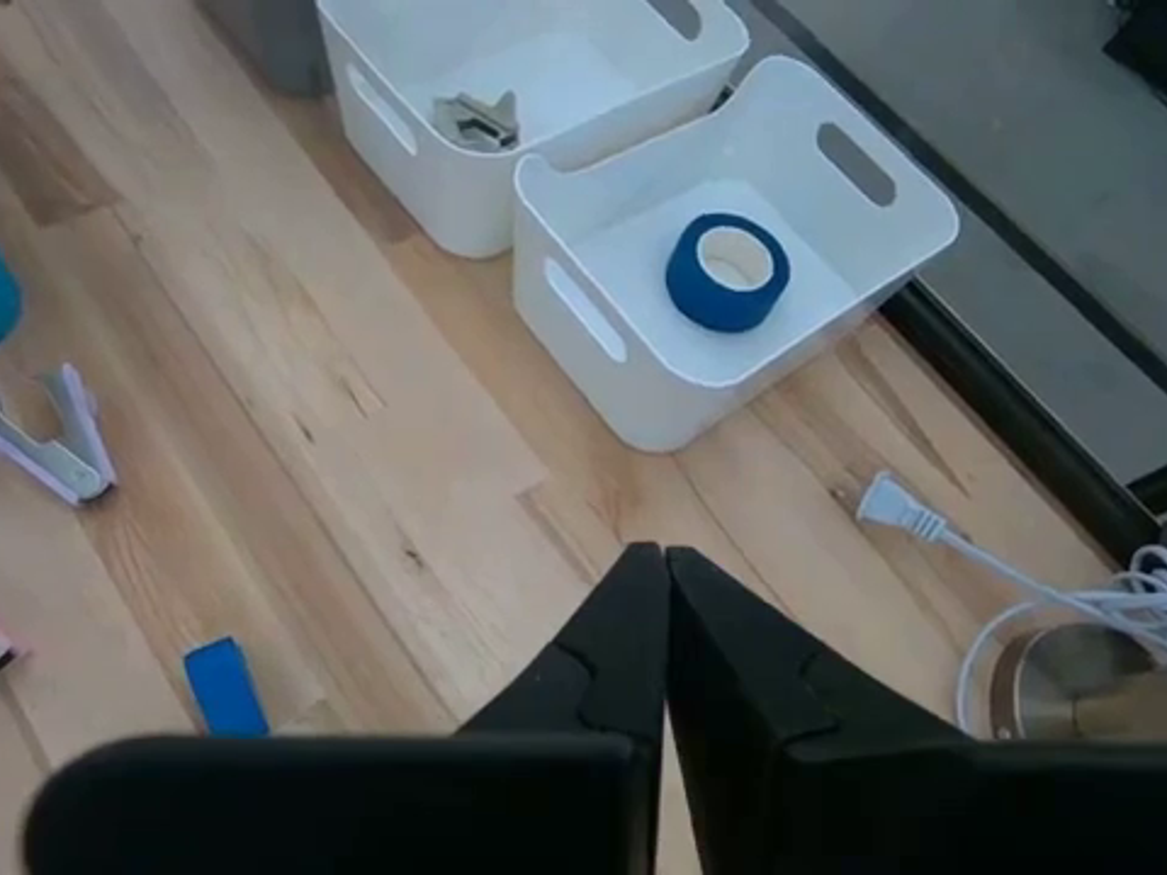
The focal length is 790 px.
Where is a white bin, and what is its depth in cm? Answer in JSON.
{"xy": [662, 373], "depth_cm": 31.8}
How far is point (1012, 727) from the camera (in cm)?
34.8
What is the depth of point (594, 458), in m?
0.378
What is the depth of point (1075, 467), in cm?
41.6
